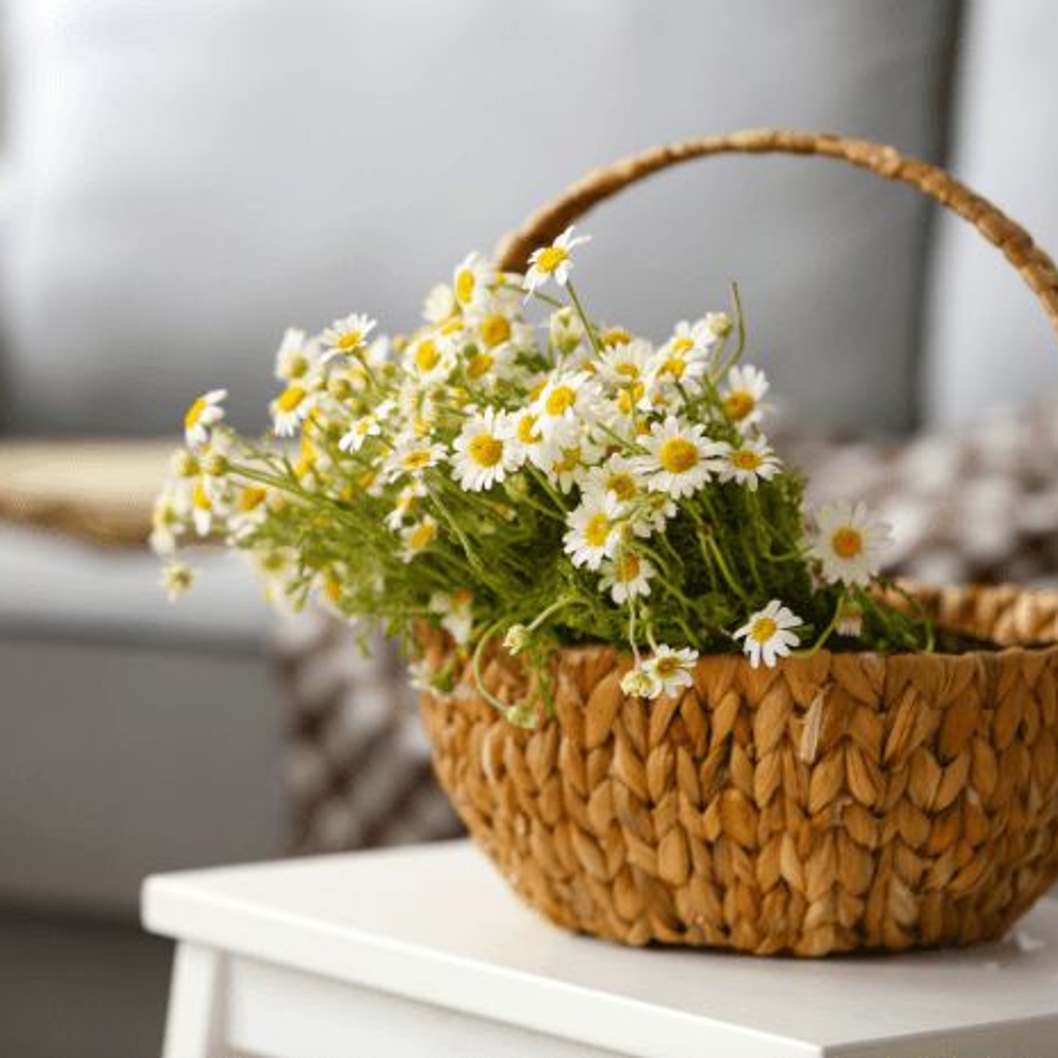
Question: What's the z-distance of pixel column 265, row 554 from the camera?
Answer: Approximately 91 cm

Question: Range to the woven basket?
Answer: Approximately 81 cm

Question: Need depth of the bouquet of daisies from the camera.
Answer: Approximately 85 cm

